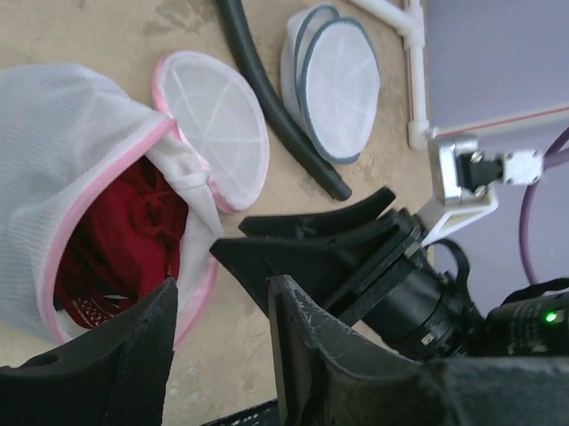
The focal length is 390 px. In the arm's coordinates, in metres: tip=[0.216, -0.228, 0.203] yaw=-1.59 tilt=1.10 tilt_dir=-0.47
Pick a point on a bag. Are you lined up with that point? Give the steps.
Bag: pixel (7, 161)
Where the gripper would land if it went straight down: (106, 271)
Error right in the picture: about -0.061 m
Error up in the picture: about 0.057 m
Picture right, in the arm's axes = (cos(yaw), sin(yaw)) = (cos(-1.59), sin(-1.59)) = (-0.019, -1.000)
Picture up, in the arm's axes = (-sin(yaw), cos(yaw)) = (1.000, -0.019)
Move = error right * picture right + error up * picture up = -0.061 * (-0.019, -1.000) + 0.057 * (1.000, -0.019) = (0.058, 0.060) m
New position = tip + move = (0.216, -0.228) + (0.058, 0.060) = (0.274, -0.168) m
Distance to move = sqrt(0.058^2 + 0.060^2) = 0.083 m
Lined up (within 0.02 m)? 0.083 >= 0.02, so no
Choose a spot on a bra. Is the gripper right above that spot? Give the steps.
Bra: pixel (124, 242)
Where the gripper would land if it went straight down: (106, 271)
Error right in the picture: about 0.006 m
Error up in the picture: about 0.018 m
Picture right, in the arm's axes = (cos(yaw), sin(yaw)) = (cos(-1.59), sin(-1.59)) = (-0.019, -1.000)
Picture up, in the arm's axes = (-sin(yaw), cos(yaw)) = (1.000, -0.019)
Move = error right * picture right + error up * picture up = 0.006 * (-0.019, -1.000) + 0.018 * (1.000, -0.019) = (0.018, -0.006) m
New position = tip + move = (0.216, -0.228) + (0.018, -0.006) = (0.234, -0.234) m
Distance to move = sqrt(0.018^2 + (-0.006)^2) = 0.019 m
Lined up (within 0.02 m)? 0.019 < 0.02, so yes
